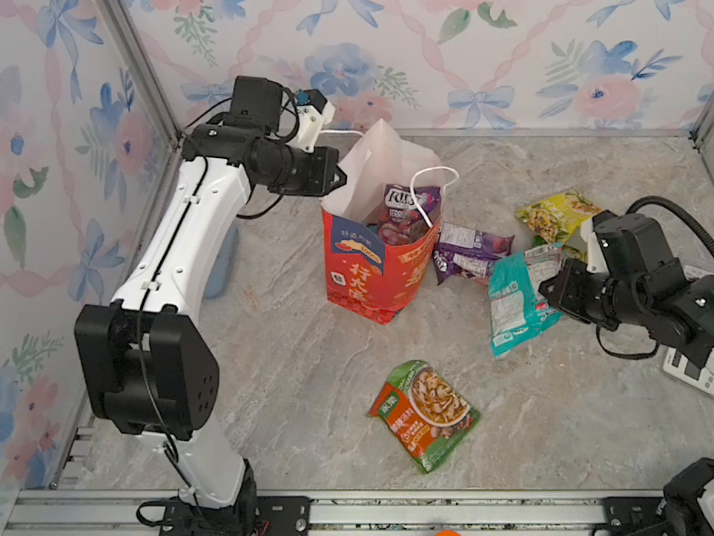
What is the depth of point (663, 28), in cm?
106.6
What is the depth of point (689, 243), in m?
1.059
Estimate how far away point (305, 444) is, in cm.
82.7
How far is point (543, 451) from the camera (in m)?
0.818
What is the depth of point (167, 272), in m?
0.485
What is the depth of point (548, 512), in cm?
77.9
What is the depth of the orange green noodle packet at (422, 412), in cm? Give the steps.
Edge pixels: (387, 377), (457, 447)
True span ≈ 14.6 cm
Span in pixels = √((457 - 387)² + (447 - 377)²) = 99 px
Focal length ≈ 550 px
Depth = focal length × true span / span in pixels = 550 × 14.6 / 99 = 81.1 cm
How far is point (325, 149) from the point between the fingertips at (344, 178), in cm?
11.2
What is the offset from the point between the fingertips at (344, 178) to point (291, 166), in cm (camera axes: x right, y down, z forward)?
-5.3, -1.2, -13.0
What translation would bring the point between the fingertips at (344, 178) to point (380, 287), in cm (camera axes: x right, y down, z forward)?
5.4, 17.2, 3.4
